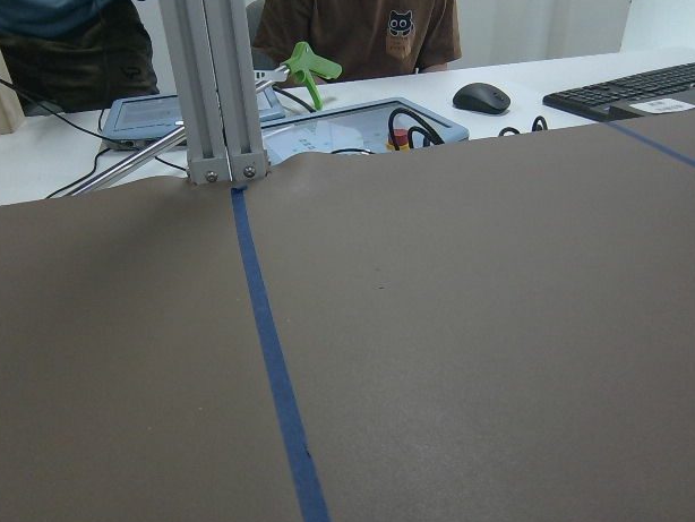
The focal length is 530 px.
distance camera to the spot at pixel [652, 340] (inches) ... 10.9
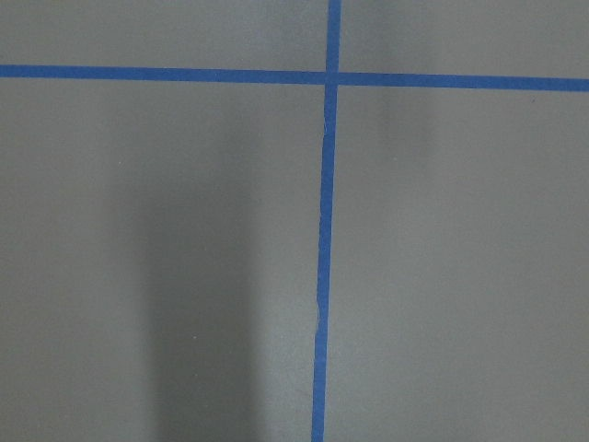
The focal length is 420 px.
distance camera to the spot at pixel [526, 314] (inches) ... 13.7
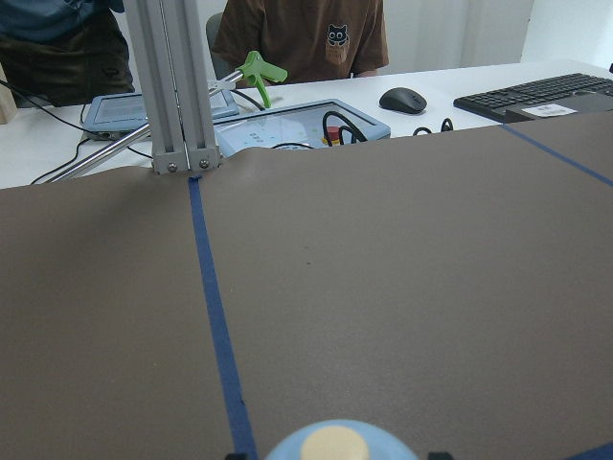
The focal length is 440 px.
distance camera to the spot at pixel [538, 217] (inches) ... 15.3
